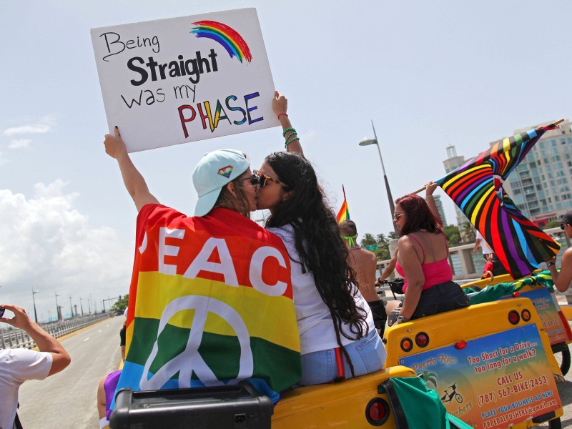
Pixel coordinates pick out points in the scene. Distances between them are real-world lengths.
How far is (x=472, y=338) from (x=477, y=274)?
37.0 ft

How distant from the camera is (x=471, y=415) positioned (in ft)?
11.2

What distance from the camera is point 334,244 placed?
7.55 ft

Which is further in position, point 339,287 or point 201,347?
point 339,287

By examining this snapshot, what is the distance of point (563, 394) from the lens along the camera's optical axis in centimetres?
481

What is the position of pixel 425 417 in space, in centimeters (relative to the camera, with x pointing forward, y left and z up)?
(212, -60, -88)

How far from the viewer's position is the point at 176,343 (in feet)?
5.99

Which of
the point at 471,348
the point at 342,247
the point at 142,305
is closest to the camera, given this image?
the point at 142,305

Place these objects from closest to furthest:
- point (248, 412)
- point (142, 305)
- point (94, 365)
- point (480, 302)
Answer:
point (248, 412), point (142, 305), point (480, 302), point (94, 365)

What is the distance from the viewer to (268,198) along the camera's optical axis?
240 centimetres

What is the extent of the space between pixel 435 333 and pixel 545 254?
183 cm

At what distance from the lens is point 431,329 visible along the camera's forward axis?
3.58 metres

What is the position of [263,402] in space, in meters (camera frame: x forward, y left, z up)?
(1.64, 0.07, -0.63)

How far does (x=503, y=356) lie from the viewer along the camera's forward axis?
11.7 feet

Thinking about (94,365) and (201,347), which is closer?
(201,347)

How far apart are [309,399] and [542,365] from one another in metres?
2.43

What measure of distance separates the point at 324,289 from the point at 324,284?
0.02 m

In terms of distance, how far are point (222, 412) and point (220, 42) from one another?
258 centimetres

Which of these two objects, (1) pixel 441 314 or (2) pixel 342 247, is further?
(1) pixel 441 314

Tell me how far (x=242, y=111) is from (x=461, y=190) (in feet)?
9.07

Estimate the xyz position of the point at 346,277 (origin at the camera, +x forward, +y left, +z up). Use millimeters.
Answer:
(2270, -279, -292)

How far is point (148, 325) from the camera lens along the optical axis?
1907 mm

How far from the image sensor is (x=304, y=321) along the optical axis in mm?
2197
